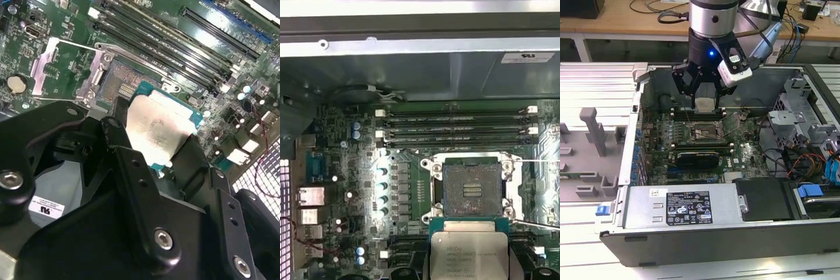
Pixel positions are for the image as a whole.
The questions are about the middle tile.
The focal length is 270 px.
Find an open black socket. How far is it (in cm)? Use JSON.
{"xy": [472, 189], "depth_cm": 27.2}
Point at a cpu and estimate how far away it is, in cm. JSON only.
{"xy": [469, 261], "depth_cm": 14.4}
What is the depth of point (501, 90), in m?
0.25
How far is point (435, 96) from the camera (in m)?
0.27
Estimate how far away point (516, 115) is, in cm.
27.4
